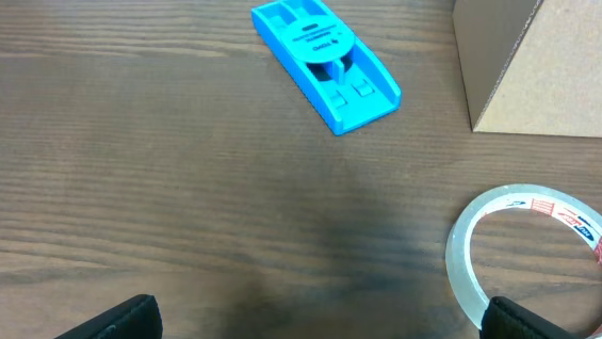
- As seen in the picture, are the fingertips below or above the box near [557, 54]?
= below
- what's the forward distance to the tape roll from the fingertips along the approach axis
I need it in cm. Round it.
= 11
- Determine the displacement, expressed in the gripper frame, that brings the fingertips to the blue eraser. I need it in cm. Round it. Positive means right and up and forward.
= 2, 4, 18
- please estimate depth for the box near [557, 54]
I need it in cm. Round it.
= 18
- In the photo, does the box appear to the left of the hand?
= no
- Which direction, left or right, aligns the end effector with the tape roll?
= right
